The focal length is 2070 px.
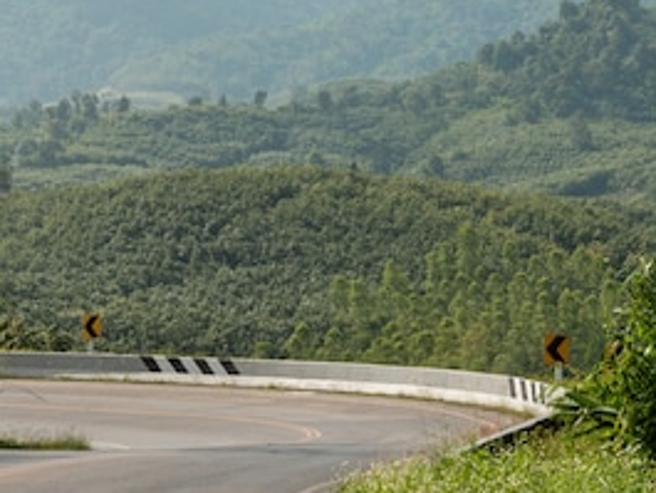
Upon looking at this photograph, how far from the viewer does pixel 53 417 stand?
1691 inches

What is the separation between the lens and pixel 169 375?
177 feet

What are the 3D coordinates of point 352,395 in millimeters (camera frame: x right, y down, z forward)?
(607, 3646, 50821)

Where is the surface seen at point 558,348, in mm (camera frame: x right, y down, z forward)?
(4942, 2177, 44389)

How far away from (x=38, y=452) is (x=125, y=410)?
15087 mm

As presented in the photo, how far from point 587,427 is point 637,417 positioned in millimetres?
1079

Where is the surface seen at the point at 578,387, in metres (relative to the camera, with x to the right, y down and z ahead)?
(2.37, 1.33, 19.56)

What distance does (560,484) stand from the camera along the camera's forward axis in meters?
16.8

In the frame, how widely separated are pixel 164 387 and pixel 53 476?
28.4 metres

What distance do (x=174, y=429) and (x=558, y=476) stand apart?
24.2m

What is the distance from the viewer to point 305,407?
4678 centimetres

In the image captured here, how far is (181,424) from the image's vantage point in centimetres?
4194

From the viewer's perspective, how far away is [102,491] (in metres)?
22.5

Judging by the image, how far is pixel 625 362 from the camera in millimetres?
18750

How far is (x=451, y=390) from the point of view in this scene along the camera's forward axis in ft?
158

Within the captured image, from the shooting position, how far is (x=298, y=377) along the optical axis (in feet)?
175

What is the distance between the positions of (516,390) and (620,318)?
24574 mm
